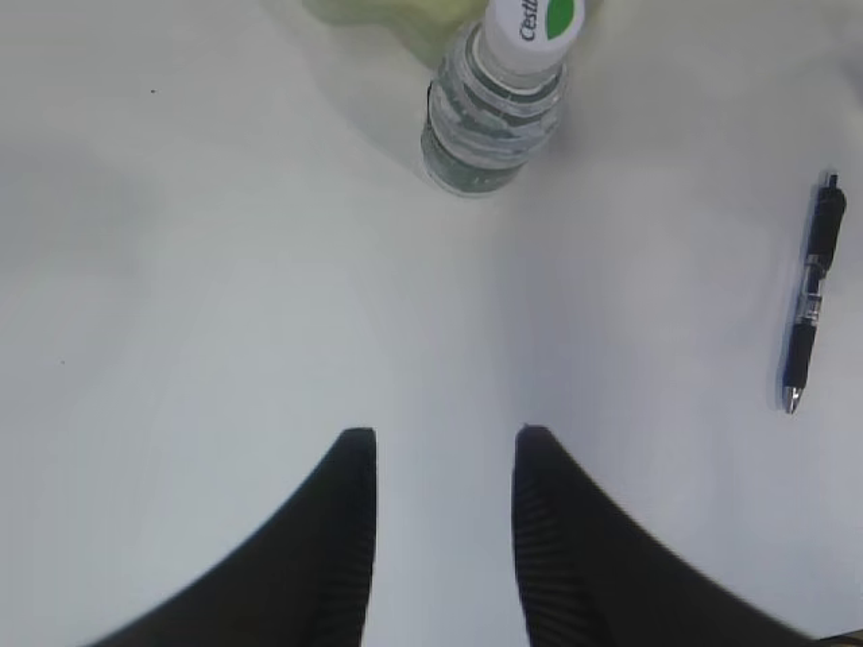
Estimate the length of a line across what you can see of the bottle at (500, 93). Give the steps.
True size ≈ 5.8 cm
Edges: (435, 78), (561, 107)
Size in the image = sqrt((561 - 435)^2 + (107 - 78)^2) = 129 px
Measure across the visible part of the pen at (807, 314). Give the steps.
True size ≈ 14.7 cm
Edges: (787, 411), (836, 176)
Size in the image = sqrt((836 - 787)^2 + (411 - 176)^2) = 240 px
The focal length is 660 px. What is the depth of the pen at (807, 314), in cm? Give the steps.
Depth = focal length * true size / size in the image = 660 * 14.7 / 240 = 40.4 cm
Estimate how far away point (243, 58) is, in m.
0.39
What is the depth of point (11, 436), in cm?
37.5
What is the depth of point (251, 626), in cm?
6.3
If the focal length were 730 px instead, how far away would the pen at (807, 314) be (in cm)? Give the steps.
Depth = focal length * true size / size in the image = 730 * 14.7 / 240 = 44.7 cm
